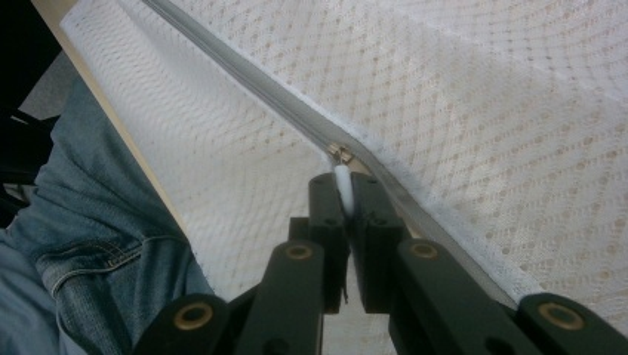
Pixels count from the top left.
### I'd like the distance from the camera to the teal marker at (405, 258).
There isn't a teal marker in this view.

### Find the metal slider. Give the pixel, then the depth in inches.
(341, 156), 5.6 inches

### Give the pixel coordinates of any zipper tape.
(245, 82)

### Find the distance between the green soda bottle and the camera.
This photo doesn't show any green soda bottle.

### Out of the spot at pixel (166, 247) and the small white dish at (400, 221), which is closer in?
I don't see any small white dish in this image.

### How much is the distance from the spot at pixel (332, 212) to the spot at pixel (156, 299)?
Roughly 9.1 inches in a straight line.

